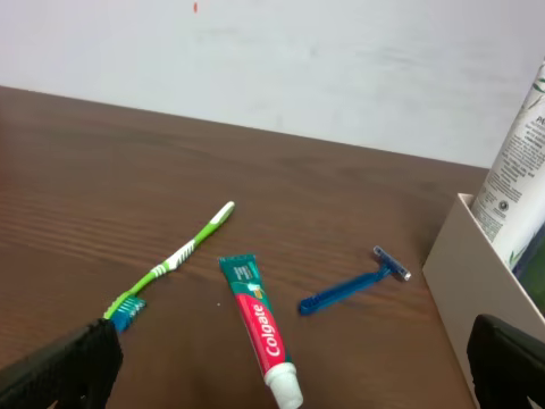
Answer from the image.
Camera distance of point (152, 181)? ~0.445 metres
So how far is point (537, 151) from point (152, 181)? ~0.383 metres
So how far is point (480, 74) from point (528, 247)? ~0.339 metres
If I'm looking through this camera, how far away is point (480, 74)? ~0.517 metres
